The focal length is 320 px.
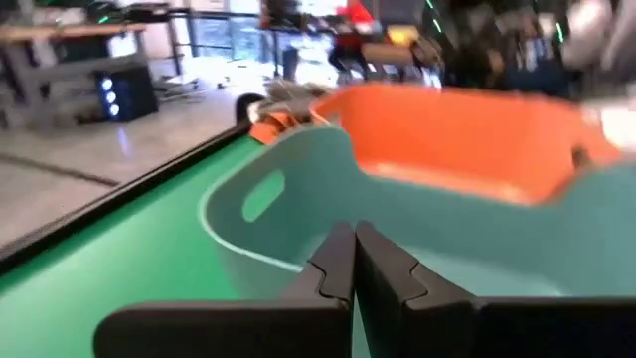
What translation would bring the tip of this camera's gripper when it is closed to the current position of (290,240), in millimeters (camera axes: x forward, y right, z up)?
(178, -37, -32)

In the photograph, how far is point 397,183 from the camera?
0.960ft

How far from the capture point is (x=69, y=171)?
238.3 centimetres

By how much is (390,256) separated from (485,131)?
40.3cm

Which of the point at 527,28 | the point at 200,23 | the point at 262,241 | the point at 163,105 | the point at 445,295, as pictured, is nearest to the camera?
the point at 445,295

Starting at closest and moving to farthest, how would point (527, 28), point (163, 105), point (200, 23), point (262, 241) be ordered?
point (262, 241), point (527, 28), point (163, 105), point (200, 23)

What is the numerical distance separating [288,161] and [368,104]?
0.23m

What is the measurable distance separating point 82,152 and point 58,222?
2955 mm

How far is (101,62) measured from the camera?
131.08 inches

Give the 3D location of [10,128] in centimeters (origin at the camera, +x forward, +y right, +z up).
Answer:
(311.6, -303.6, 52.5)

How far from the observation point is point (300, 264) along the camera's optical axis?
29.5 centimetres

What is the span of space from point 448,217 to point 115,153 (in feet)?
10.04

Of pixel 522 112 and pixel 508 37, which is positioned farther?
pixel 508 37

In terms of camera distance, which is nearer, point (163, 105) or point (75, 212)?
point (75, 212)

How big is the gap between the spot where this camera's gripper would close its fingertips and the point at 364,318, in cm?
2.8

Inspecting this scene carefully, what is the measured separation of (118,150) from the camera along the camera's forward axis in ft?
9.02

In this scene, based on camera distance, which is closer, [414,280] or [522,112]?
[414,280]

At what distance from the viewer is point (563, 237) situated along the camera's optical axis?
0.837 ft

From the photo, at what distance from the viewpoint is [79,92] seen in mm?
3253

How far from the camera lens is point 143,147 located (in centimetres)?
283.1

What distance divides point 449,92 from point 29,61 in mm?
3808

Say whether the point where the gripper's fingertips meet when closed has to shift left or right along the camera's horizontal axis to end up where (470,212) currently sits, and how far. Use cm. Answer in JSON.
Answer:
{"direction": "right", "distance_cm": 11.9}

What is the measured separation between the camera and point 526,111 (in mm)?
389

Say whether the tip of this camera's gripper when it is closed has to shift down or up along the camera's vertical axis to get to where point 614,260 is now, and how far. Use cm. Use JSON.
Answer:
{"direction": "down", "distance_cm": 3.6}

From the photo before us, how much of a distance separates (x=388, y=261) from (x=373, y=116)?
1.347 ft

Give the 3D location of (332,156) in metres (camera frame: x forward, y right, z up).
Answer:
(0.289, 0.010, 0.023)

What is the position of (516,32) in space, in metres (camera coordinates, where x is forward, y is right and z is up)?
(0.464, 0.284, 0.219)
